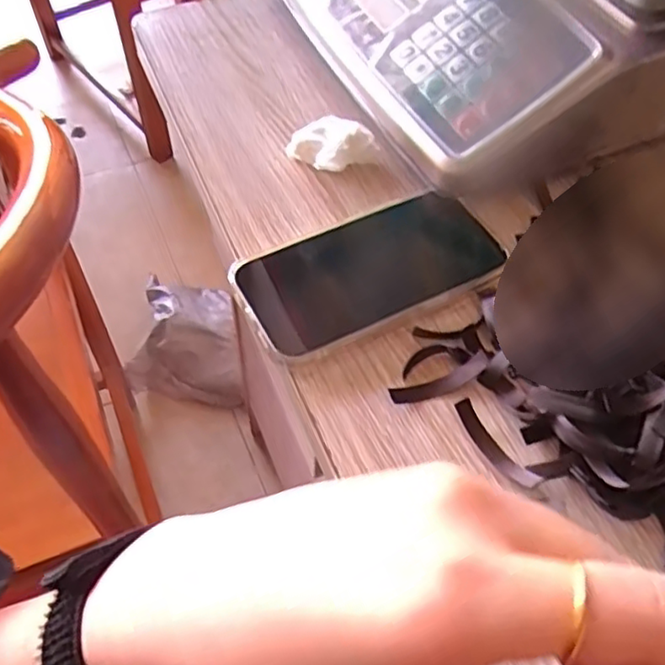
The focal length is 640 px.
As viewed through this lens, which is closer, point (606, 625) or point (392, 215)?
point (606, 625)

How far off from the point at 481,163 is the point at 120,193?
1160 millimetres

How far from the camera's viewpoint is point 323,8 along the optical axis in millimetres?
476

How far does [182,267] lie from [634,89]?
105.8 centimetres

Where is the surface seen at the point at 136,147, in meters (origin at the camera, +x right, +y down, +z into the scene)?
(-0.462, -0.436, 1.505)

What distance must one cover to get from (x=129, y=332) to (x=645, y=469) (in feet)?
3.722

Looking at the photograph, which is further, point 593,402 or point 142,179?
point 142,179

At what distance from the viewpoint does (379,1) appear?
43.7cm

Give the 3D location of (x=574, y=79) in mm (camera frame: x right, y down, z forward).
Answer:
(135, -142, 357)

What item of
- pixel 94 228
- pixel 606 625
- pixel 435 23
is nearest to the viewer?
pixel 606 625

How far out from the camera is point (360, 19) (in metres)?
0.446

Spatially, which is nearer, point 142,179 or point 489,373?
point 489,373

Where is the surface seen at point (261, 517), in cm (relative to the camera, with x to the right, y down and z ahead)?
(-1.9, 4.9, 16.9)

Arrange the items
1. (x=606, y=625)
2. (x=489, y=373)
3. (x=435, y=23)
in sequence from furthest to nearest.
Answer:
(x=435, y=23) → (x=489, y=373) → (x=606, y=625)

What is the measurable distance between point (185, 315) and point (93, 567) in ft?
3.279

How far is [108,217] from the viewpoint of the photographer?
1336 millimetres

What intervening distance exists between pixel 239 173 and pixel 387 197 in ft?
0.316

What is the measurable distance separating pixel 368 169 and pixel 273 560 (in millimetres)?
310

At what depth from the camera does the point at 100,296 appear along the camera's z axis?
1.249 m

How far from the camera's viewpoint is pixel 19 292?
0.317 m

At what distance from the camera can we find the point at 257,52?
0.488 metres

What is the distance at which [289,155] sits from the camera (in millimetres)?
416

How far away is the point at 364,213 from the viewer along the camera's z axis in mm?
380
